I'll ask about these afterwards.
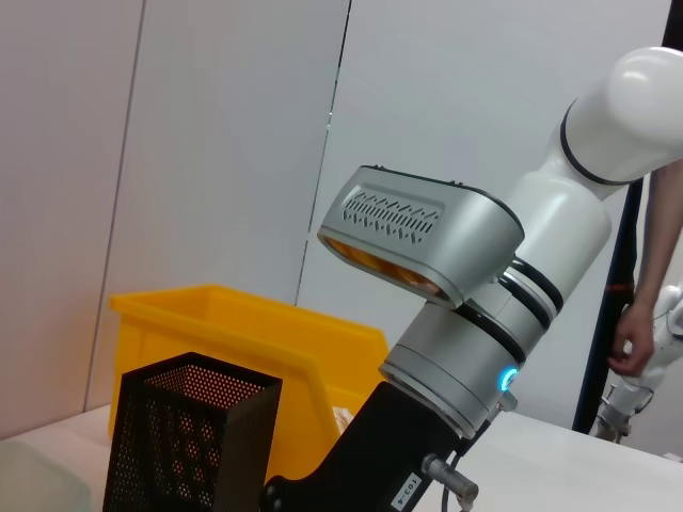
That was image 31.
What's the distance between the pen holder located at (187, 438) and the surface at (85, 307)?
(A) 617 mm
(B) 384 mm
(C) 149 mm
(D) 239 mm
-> (D) 239 mm
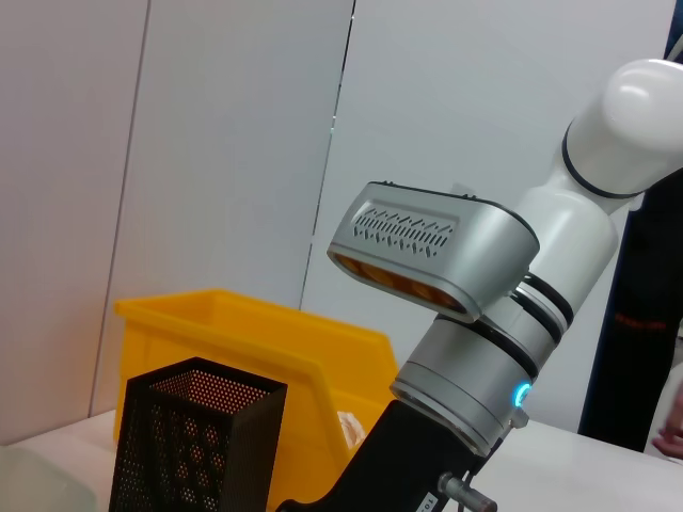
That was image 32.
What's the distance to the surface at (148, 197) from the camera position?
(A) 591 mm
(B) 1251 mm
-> (A) 591 mm
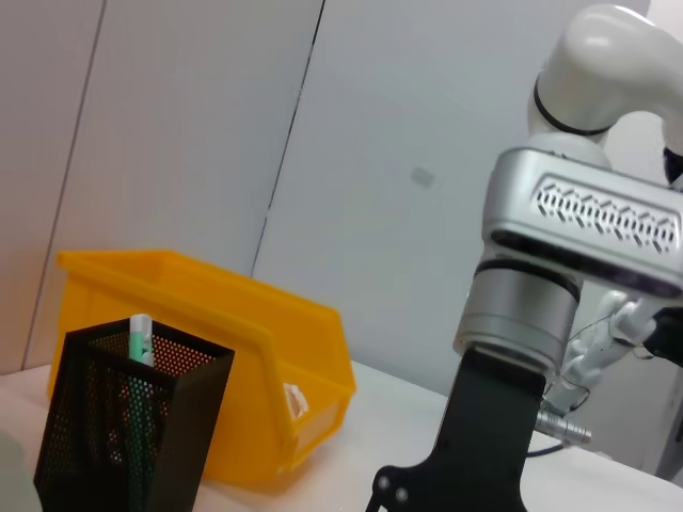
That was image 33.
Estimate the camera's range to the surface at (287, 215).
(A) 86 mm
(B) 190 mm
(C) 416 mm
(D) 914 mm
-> (D) 914 mm
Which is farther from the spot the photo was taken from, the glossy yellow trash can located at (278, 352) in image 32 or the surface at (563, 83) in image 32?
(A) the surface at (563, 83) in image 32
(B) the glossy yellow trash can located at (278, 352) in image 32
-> (A) the surface at (563, 83) in image 32
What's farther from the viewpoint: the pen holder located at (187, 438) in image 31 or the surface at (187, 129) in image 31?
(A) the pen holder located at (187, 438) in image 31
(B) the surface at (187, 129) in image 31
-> (B) the surface at (187, 129) in image 31
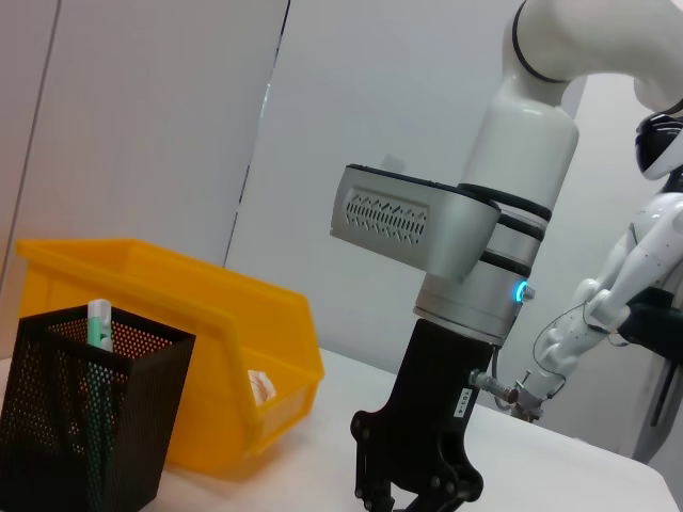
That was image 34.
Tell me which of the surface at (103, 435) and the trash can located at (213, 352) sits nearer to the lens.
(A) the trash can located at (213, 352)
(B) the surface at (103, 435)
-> (B) the surface at (103, 435)
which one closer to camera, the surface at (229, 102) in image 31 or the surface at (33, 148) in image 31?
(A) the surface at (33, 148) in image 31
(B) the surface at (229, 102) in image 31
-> (A) the surface at (33, 148) in image 31
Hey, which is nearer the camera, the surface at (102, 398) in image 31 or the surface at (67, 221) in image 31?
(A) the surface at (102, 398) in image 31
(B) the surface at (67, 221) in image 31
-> (B) the surface at (67, 221) in image 31
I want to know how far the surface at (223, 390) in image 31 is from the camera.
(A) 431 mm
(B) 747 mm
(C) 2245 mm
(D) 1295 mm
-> (A) 431 mm
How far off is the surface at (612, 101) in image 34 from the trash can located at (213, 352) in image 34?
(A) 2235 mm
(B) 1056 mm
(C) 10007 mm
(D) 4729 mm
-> (A) 2235 mm
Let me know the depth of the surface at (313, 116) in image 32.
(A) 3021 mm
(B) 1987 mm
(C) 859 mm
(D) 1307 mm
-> (C) 859 mm
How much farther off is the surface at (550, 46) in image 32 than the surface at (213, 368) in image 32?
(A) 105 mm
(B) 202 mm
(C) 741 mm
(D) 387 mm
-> (D) 387 mm
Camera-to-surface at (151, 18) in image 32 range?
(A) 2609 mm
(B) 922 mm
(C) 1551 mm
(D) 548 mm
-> (D) 548 mm
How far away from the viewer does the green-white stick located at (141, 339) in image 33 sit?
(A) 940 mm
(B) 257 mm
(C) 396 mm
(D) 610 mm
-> (C) 396 mm
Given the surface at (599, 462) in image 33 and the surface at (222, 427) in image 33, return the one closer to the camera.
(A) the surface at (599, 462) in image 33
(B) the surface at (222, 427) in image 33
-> (B) the surface at (222, 427) in image 33
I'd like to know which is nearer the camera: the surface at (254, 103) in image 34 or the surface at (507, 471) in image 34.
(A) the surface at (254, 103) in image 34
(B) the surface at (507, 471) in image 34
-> (B) the surface at (507, 471) in image 34
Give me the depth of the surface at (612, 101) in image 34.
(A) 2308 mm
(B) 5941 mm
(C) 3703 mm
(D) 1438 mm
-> (A) 2308 mm
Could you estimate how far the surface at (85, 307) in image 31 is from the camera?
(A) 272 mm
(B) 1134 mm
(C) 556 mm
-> (C) 556 mm
